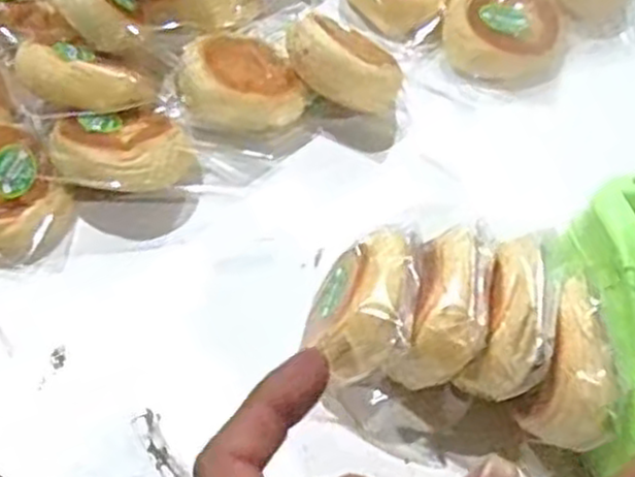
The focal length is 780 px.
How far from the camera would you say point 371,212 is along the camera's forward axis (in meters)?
0.55

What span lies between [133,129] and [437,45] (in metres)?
0.26

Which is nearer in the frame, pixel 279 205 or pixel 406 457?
pixel 406 457

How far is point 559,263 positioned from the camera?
44.4 centimetres

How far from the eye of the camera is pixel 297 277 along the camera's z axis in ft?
1.73

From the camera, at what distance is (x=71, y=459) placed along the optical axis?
44.1 centimetres

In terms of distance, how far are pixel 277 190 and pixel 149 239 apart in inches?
3.78

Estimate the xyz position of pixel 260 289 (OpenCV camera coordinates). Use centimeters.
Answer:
(-3.8, 3.4, 51.9)

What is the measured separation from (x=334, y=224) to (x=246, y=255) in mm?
66

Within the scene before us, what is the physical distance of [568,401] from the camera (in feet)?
1.39

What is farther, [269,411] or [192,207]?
[192,207]

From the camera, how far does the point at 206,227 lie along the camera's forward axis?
53.6 centimetres

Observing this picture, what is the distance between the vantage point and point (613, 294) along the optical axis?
0.42 m

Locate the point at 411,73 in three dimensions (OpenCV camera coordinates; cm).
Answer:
(7.6, -13.3, 64.1)

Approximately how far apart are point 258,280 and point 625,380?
229 mm

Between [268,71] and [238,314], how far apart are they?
0.19 metres

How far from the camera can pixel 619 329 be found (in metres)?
0.42

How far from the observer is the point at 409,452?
1.525 feet

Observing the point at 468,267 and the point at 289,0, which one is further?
the point at 289,0

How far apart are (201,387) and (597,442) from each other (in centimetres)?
22.4

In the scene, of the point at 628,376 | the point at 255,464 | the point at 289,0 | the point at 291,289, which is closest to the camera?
the point at 255,464

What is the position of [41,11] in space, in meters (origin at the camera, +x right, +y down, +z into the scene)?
(-0.220, -0.181, 0.607)

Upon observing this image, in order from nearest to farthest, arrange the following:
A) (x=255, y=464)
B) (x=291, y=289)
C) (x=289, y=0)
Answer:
(x=255, y=464)
(x=291, y=289)
(x=289, y=0)
